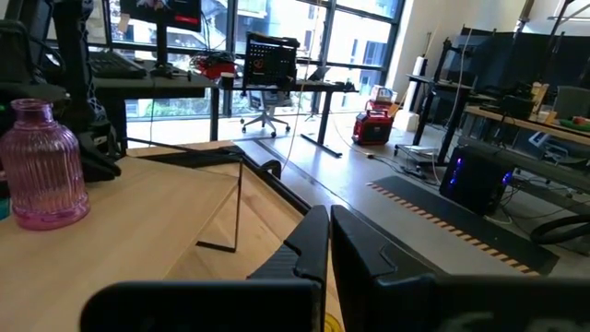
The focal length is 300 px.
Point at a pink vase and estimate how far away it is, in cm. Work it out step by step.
Pixel: (40, 150)
Edge pixels: (29, 99), (53, 228)
Size in the image = √((53 − 29)² + (228 − 99)²) = 131 px
True size ≈ 13.2 cm
Depth = focal length × true size ÷ size in the image = 300 × 13.2 ÷ 131 = 30.2 cm
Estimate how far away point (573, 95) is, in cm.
255.6
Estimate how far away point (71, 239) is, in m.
0.30
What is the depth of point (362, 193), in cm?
272.2
